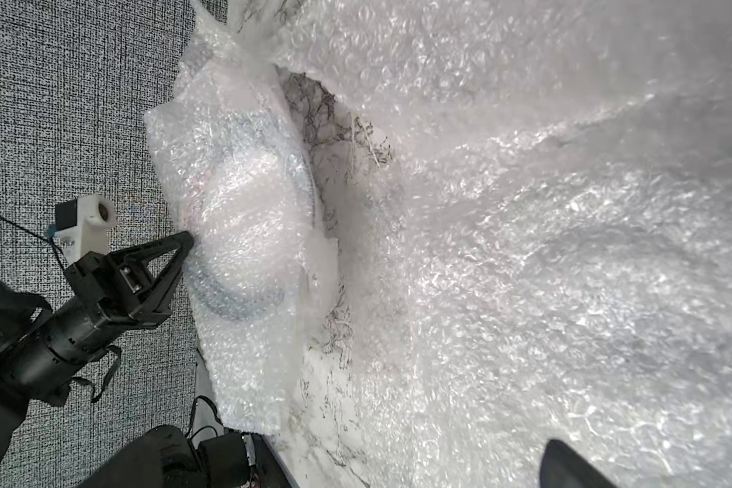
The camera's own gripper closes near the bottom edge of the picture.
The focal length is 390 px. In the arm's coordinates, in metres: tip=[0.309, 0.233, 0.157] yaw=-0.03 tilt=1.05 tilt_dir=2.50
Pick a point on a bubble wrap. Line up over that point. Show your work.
Bubble wrap: at (634, 276)
Spot straight below the gripper: (613, 376)
Gap right in the image: about 0.010 m
Gap up in the image: about 0.042 m
Image right, in the arm's axes = (cos(yaw), sin(yaw)) = (cos(-0.03), sin(-0.03)) = (1.000, -0.030)
Image up, in the arm's axes = (-sin(yaw), cos(yaw)) = (0.030, 1.000)
Move = gap right * image right + gap up * image up = 0.010 * (1.000, -0.030) + 0.042 * (0.030, 1.000) = (0.011, 0.042) m
Goal = tip + move = (0.309, 0.233) + (0.011, 0.042) = (0.320, 0.275) m
Length of the move = sqrt(0.011^2 + 0.042^2) = 0.043 m
Lined up to begin with (within 0.02 m)? 0.043 >= 0.02, so no
